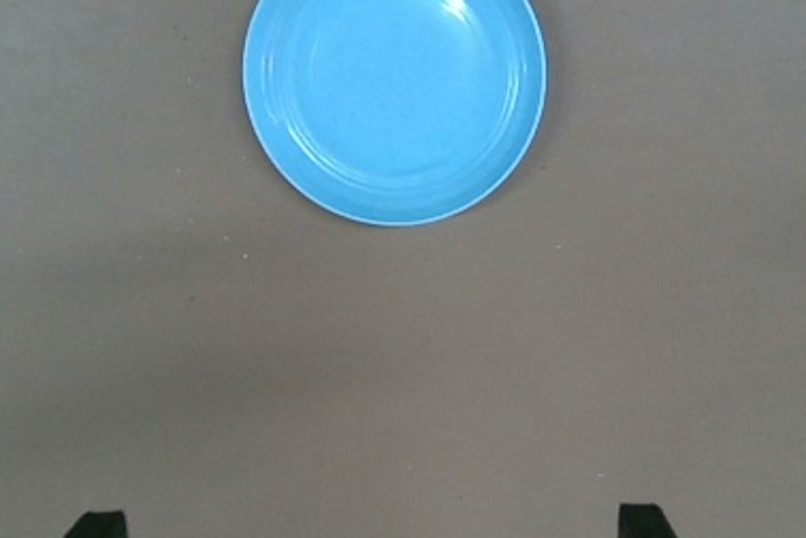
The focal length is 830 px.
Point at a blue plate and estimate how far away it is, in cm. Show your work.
Pixel: (393, 50)
Opposite edges: (244, 72), (544, 72)
Size in the image = 544 − 244 = 300 px
Physical size ≈ 19.6 cm
Distance from the camera = focal length × physical size / size in the image = 830 × 19.6 / 300 = 54.2 cm
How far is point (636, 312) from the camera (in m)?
0.594
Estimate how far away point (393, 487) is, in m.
0.625
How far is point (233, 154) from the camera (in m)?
0.571
